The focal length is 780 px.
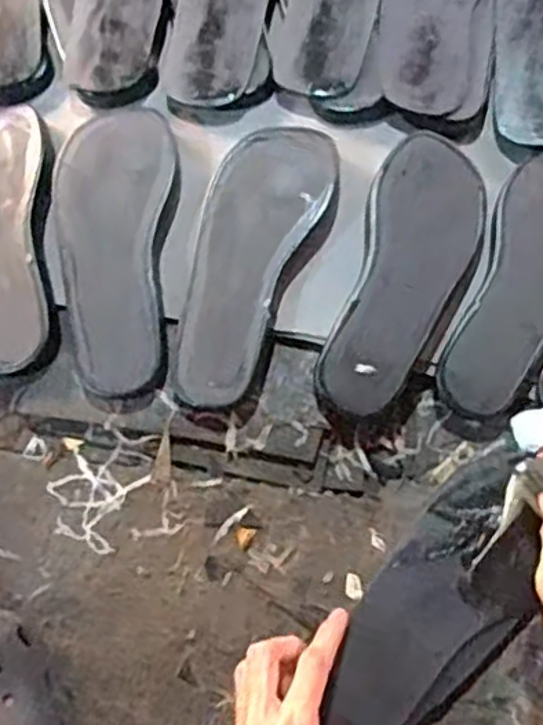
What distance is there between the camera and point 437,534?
55.0cm

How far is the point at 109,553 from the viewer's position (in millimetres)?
589

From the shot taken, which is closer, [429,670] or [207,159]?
[429,670]

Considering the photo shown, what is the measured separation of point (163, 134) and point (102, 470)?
10.32 inches

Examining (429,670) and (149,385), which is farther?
(149,385)

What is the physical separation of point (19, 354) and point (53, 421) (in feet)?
0.182

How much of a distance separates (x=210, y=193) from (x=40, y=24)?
0.230 meters

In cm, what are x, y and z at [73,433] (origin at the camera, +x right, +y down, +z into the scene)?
(-14.9, 5.4, 61.1)

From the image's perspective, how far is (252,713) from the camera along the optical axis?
0.476 m

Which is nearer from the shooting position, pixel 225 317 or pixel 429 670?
pixel 429 670

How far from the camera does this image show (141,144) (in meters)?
0.612

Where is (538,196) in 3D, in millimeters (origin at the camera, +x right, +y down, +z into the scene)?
(216, -134, 616)

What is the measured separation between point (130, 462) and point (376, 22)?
0.412 metres

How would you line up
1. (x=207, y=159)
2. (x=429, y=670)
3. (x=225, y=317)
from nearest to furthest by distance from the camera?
1. (x=429, y=670)
2. (x=225, y=317)
3. (x=207, y=159)

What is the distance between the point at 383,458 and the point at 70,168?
13.05 inches

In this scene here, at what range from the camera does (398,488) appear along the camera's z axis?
59.1 centimetres

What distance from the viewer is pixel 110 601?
1.911 feet

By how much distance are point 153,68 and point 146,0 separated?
0.069 metres

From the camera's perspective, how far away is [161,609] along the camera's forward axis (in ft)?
1.893

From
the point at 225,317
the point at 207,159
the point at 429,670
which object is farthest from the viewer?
the point at 207,159

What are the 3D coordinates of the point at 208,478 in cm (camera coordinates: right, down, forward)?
(-4.6, 8.7, 59.2)

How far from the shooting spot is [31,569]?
595mm

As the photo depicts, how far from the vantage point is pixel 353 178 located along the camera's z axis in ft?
1.990
